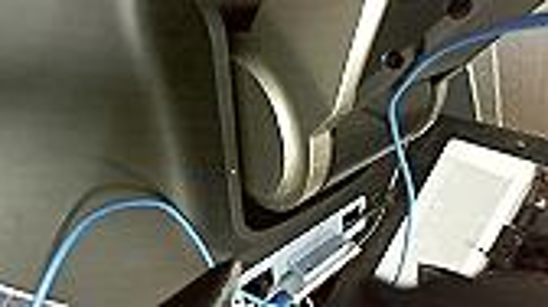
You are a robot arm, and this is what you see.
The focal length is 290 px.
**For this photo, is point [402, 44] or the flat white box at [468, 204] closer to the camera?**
Point [402, 44]

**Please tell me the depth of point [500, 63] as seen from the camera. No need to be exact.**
48 inches

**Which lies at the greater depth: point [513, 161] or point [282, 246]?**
Point [513, 161]

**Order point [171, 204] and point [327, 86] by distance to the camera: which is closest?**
Point [327, 86]

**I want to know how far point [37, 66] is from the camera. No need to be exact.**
6 inches

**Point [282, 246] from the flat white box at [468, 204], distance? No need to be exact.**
28 inches

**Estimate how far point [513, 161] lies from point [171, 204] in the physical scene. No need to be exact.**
36 inches

